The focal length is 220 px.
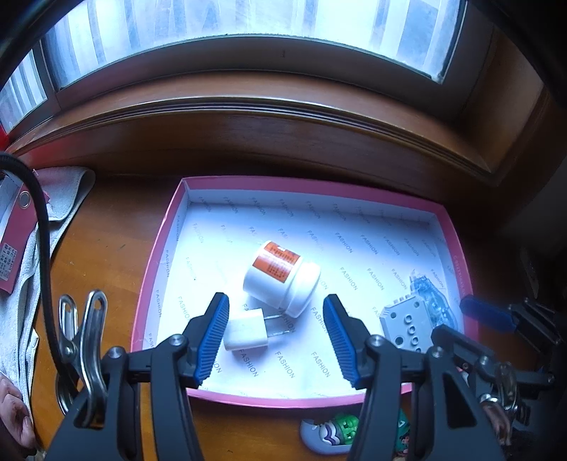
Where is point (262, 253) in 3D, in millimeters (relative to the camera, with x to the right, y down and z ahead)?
(-8, 7, 136)

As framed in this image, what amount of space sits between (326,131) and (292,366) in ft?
0.594

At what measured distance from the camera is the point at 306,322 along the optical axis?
0.508ft

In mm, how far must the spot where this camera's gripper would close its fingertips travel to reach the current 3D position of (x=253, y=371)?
59

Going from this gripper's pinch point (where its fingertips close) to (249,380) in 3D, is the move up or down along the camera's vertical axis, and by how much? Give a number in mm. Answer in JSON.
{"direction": "down", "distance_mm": 63}

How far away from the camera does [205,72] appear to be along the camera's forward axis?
0.193 metres

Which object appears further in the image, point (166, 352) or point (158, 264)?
point (158, 264)

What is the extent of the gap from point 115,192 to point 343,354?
288 mm

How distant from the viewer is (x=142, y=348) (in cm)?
11.8

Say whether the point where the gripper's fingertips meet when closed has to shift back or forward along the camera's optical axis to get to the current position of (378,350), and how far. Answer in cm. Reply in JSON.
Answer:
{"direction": "back", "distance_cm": 6.2}

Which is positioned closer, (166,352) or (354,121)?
(166,352)

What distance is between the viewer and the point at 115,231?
0.188 meters

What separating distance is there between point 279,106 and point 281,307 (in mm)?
151

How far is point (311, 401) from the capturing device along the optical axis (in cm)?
10.5

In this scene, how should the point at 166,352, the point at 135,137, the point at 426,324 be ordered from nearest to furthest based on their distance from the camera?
the point at 166,352 < the point at 426,324 < the point at 135,137

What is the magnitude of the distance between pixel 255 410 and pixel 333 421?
0.056 metres

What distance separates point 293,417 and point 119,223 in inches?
9.73

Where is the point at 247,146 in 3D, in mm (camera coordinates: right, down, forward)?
(-25, -85, 181)

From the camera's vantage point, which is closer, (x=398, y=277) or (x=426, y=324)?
(x=426, y=324)

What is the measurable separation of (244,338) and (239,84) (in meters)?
0.214

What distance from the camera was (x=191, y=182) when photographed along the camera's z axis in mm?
185

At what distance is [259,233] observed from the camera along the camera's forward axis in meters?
0.191

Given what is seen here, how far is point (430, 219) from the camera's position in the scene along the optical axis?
206 mm

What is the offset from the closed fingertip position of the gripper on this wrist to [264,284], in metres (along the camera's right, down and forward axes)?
(-0.006, -0.008, 0.002)

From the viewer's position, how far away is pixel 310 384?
131 mm

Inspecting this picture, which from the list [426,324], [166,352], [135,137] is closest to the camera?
[166,352]

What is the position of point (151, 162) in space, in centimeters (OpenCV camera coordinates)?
(-14.1, -9.0, 20.7)
